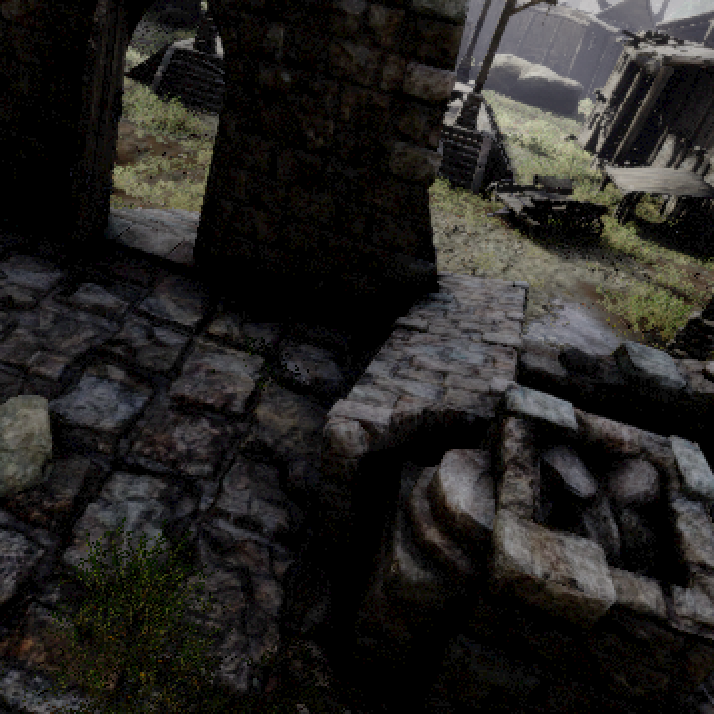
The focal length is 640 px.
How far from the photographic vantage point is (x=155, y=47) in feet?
88.8

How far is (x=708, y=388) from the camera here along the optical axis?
8.96 metres

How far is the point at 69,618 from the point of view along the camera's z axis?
455 cm

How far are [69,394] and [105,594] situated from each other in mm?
2311

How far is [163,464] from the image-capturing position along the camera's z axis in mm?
6056

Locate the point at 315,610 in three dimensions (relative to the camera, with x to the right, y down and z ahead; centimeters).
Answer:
(-37, 196, 544)

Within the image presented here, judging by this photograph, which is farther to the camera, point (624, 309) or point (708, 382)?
point (624, 309)

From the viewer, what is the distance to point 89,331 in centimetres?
720

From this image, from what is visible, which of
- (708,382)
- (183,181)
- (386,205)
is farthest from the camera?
(183,181)

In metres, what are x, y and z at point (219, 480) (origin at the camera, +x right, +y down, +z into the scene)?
(-1.32, 1.12, 6.14)

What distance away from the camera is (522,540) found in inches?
164

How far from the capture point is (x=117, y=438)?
20.0 ft

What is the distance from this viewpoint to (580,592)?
4.05 meters

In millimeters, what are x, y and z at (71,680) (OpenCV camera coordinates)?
(-1919, 2114, 4413)

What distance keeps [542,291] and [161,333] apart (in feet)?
37.2

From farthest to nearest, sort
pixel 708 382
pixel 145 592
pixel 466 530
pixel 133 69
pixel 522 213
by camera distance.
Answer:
pixel 133 69 > pixel 522 213 > pixel 708 382 > pixel 145 592 > pixel 466 530

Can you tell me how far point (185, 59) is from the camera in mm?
21311

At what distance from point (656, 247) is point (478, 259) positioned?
27.0 feet

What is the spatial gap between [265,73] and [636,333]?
38.9 feet

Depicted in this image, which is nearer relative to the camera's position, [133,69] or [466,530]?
[466,530]

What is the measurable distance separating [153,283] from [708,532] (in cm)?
661

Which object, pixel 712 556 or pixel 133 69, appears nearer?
pixel 712 556

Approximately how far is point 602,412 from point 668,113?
2485 cm
